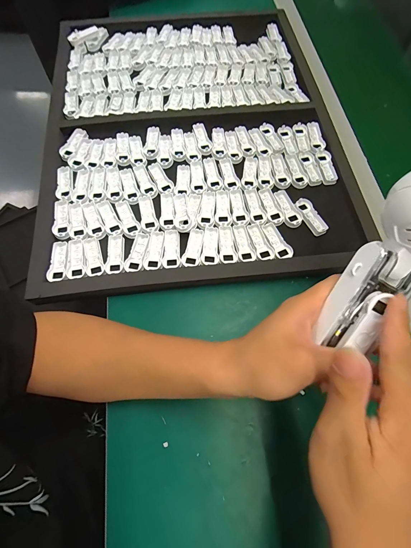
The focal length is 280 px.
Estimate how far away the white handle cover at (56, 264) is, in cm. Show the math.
Edges: (58, 241), (55, 281)
True span ≈ 5.0 cm
Apparent span = √((58 − 55)² + (281 − 241)²) = 40 px
Depth = focal length × true span / apparent span = 280 × 5.0 / 40 = 35.0 cm
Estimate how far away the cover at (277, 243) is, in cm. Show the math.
Edges: (268, 223), (287, 258)
True span ≈ 5.1 cm
Apparent span = √((287 − 268)² + (258 − 223)²) = 40 px
Depth = focal length × true span / apparent span = 280 × 5.1 / 40 = 35.7 cm
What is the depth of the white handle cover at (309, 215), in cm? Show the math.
Edges: (298, 199), (324, 234)
True span ≈ 5.8 cm
Apparent span = √((324 − 298)² + (234 − 199)²) = 44 px
Depth = focal length × true span / apparent span = 280 × 5.8 / 44 = 36.9 cm
